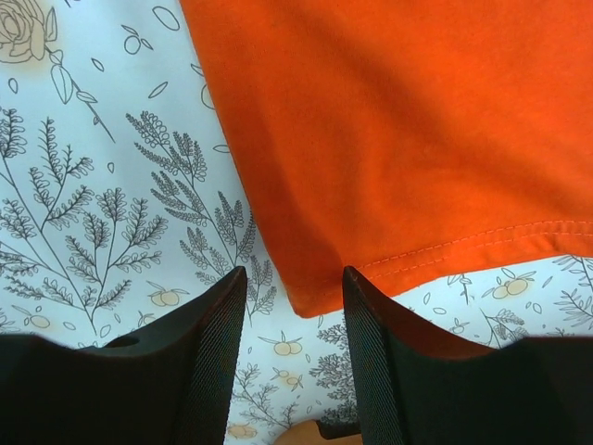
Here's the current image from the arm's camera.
Question: Is the gripper lined up with the orange cloth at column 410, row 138 to within 5 centimeters? Reply YES or NO.
Answer: NO

Question: Please report the distance between the lens and the orange cloth. Use centimetres.
Answer: 13 centimeters

